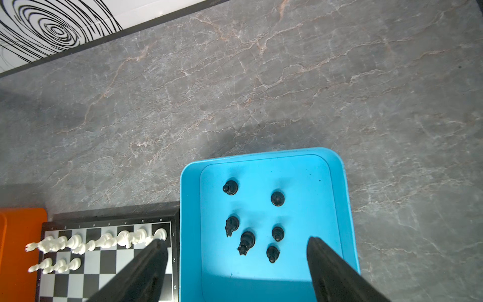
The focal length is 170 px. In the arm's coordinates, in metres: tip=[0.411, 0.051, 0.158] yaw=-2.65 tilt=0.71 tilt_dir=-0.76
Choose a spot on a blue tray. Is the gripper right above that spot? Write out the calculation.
Blue tray: pixel (220, 275)
Spot straight below the gripper: (262, 211)
Gap right in the picture ~ -0.059 m
Gap up in the picture ~ -0.078 m
Picture right, in the arm's axes = (cos(yaw), sin(yaw)) = (cos(-2.65), sin(-2.65)) = (-0.882, -0.472)
Picture up, in the arm's axes = (-sin(yaw), cos(yaw)) = (0.472, -0.882)
Move = gap right * picture right + gap up * picture up = -0.059 * (-0.882, -0.472) + (-0.078) * (0.472, -0.882) = (0.015, 0.097) m
Goal = tip + move = (0.411, 0.051) + (0.015, 0.097) = (0.426, 0.148) m
Distance to move = sqrt(0.015**2 + 0.097**2) = 0.098 m
Lined up (within 0.02 m)? 0.098 >= 0.02, so no
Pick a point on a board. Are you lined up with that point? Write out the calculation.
Board: pixel (73, 285)
Spot straight below the gripper: (262, 211)
Gap right in the picture ~ -0.302 m
Gap up in the picture ~ -0.112 m
Picture right, in the arm's axes = (cos(yaw), sin(yaw)) = (cos(-2.65), sin(-2.65)) = (-0.882, -0.472)
Picture up, in the arm's axes = (-sin(yaw), cos(yaw)) = (0.472, -0.882)
Move = gap right * picture right + gap up * picture up = -0.302 * (-0.882, -0.472) + (-0.112) * (0.472, -0.882) = (0.213, 0.241) m
Goal = tip + move = (0.411, 0.051) + (0.213, 0.241) = (0.624, 0.292) m
Distance to move = sqrt(0.213**2 + 0.241**2) = 0.322 m
Lined up (within 0.02 m)? 0.322 >= 0.02, so no
